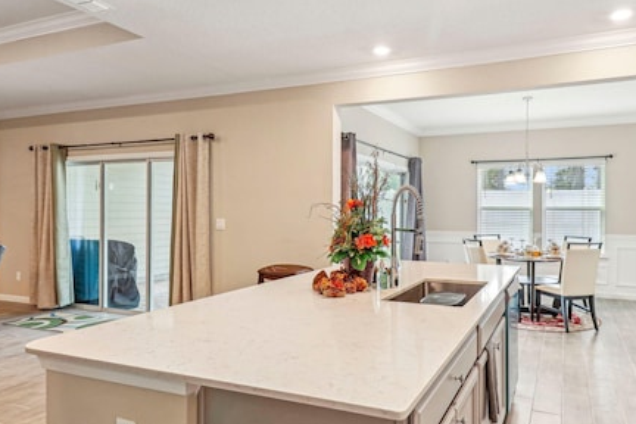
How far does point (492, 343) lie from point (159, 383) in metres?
1.51

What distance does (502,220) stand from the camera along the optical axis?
7.23m

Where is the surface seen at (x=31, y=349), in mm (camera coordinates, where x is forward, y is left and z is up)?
(1567, 896, -436)

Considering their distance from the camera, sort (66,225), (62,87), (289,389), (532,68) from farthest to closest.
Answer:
(66,225) > (62,87) > (532,68) > (289,389)

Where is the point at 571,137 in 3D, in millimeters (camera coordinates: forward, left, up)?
(6630, -3929, 1149)

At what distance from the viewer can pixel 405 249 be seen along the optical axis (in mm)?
6903

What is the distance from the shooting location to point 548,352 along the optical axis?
4005 millimetres

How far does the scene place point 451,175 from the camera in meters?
7.67

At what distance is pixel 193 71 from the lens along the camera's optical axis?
469 cm

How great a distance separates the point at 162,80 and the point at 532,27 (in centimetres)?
369

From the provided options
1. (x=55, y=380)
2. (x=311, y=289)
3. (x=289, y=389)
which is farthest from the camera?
(x=311, y=289)

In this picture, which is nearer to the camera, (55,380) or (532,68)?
(55,380)

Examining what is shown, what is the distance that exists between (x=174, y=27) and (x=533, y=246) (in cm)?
472

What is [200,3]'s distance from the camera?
10.3ft

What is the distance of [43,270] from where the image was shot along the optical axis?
6396 mm

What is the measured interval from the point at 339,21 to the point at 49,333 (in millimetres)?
4440

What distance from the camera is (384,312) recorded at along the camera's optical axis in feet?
6.30

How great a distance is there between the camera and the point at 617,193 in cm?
632

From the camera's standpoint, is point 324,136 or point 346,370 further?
point 324,136

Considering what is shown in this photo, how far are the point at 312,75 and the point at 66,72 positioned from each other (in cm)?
243

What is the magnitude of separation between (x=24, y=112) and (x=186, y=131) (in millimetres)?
2860

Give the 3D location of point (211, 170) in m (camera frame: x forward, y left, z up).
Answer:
(5.27, 1.16, 0.47)

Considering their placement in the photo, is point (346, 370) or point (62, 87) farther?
point (62, 87)
